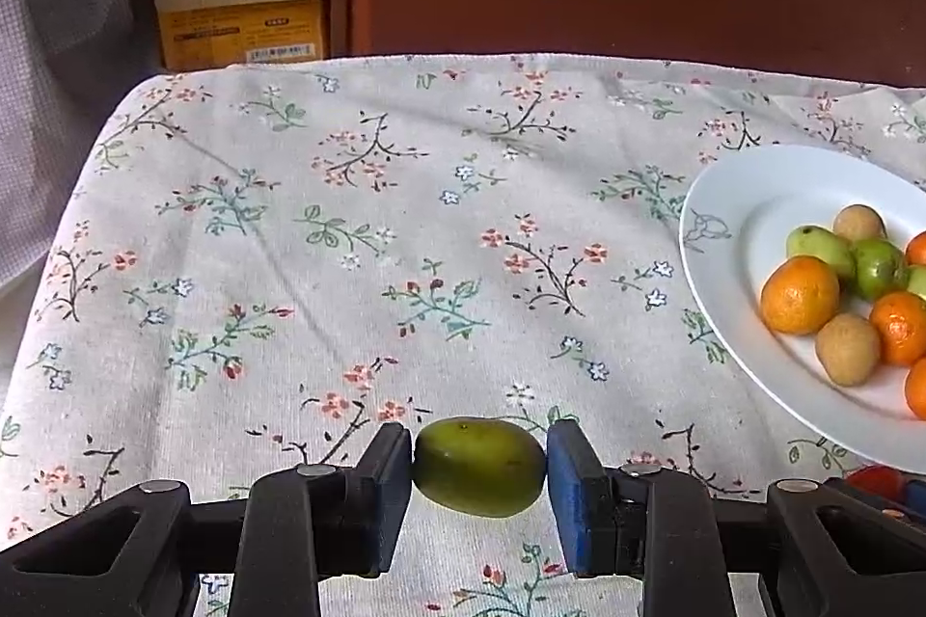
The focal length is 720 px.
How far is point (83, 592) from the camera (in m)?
0.06
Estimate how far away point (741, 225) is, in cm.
32.4
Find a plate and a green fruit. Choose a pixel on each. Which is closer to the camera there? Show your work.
Plate: at (743, 206), depth ≈ 33.4 cm
Green fruit: at (485, 468), depth ≈ 13.7 cm
Depths: 13.7 < 33.4
Answer: green fruit
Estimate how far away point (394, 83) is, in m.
0.38
